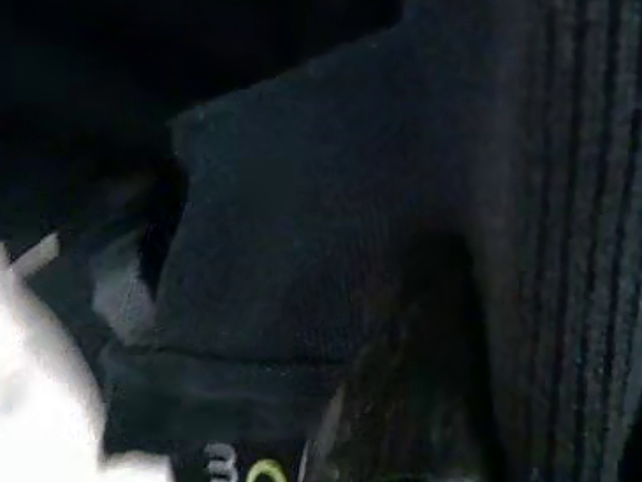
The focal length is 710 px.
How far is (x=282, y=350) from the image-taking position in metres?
0.138

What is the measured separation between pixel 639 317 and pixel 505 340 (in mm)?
11

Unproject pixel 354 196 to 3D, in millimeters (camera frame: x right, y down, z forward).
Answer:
(5, -7, 112)

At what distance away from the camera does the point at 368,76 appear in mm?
104

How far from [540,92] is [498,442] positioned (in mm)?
30

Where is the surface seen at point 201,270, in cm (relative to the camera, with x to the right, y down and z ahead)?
(-2.4, 0.6, 15.1)

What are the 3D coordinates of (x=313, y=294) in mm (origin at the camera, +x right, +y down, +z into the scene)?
(-1, 9, 128)

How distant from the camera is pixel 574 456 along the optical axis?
58 millimetres

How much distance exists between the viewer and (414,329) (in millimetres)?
66

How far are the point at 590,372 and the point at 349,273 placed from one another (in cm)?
6.4

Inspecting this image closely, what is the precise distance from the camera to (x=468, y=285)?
6.9cm

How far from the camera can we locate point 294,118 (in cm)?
12.2

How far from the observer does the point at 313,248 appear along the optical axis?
0.408 feet

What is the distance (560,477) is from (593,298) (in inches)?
0.59

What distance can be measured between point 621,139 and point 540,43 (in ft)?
0.035

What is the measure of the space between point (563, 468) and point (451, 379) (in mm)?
12

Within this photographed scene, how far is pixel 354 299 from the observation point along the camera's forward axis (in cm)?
12.1

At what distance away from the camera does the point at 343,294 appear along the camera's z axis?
12.2 cm
